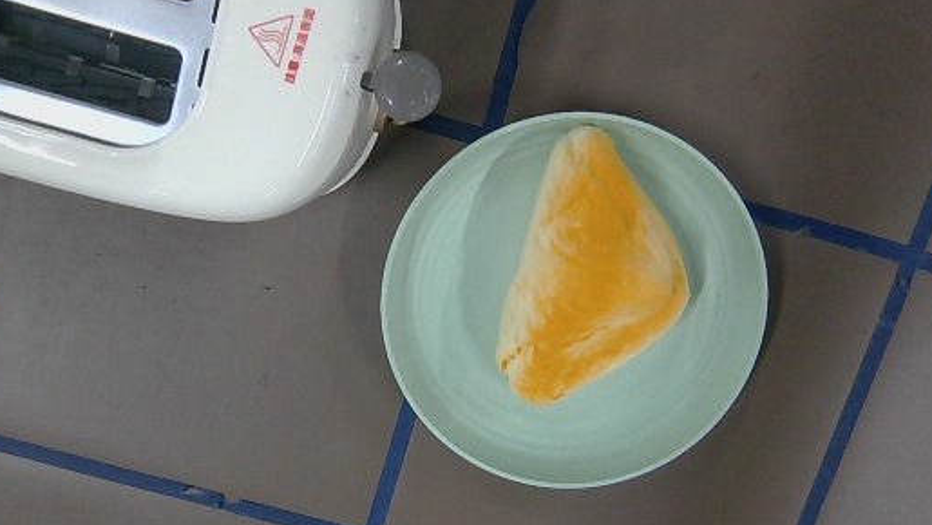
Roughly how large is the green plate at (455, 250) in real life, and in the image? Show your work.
True size ≈ 19.8 cm
Edges: (438, 436), (710, 164)
Apparent size = √((710 − 438)² + (436 − 164)²) = 385 px
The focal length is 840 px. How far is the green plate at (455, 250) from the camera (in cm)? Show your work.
Distance from the camera = focal length × true size / apparent size = 840 × 19.8 / 385 = 43.2 cm
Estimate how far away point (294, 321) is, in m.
0.459
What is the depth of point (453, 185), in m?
0.431
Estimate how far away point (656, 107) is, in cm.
43.4
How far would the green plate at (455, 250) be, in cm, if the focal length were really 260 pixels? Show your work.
Distance from the camera = focal length × true size / apparent size = 260 × 19.8 / 385 = 13.4 cm
